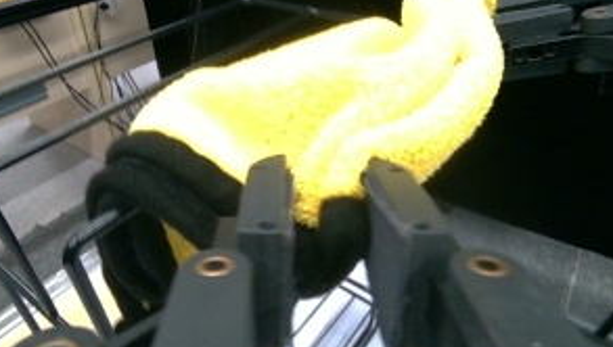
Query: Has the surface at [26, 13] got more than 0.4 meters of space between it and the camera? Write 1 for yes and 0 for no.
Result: 1
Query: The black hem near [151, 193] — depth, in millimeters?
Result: 104 millimeters.
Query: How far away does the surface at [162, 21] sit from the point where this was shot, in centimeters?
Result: It's about 124.0 centimeters away.
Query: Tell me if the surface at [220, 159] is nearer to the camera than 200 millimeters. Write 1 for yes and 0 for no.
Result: 1
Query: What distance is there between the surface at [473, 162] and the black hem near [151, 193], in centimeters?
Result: It comes to 130.6 centimeters.
